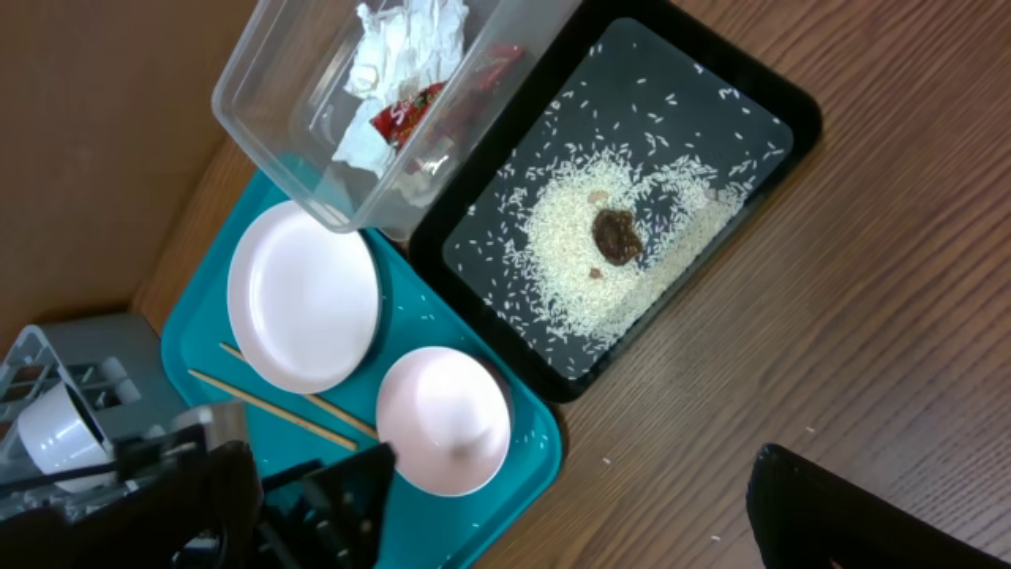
Suppose a sheet of paper hides the photo's right half. Would most of the white cup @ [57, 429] be hidden? -> no
Would you need to subtract from the white cup's x-coordinate to reach the centre's x? -> no
